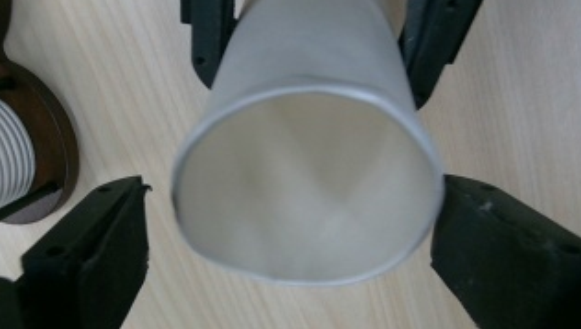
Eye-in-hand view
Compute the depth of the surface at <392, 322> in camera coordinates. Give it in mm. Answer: 232
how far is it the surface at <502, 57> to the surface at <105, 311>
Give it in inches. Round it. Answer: 7
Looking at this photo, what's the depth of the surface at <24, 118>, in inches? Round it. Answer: 9
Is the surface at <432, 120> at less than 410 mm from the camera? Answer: yes
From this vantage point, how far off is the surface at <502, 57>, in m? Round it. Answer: 0.18
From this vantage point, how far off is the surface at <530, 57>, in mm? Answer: 180
